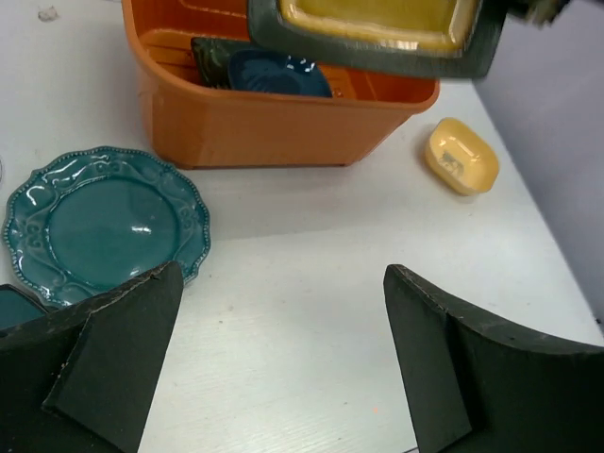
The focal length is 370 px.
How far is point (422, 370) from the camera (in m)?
0.11
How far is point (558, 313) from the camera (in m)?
0.63
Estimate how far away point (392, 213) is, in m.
0.59
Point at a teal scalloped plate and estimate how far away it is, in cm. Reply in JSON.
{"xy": [108, 212], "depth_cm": 42.0}
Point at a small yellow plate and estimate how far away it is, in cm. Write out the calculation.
Position in the image: (458, 155)
Opposite edges: (433, 132), (492, 186)
Apparent size = √((492 − 433)² + (186 − 132)²) = 80 px
True size ≈ 14.5 cm
Distance from the camera = focal length × true size ÷ apparent size = 370 × 14.5 ÷ 80 = 67.1 cm
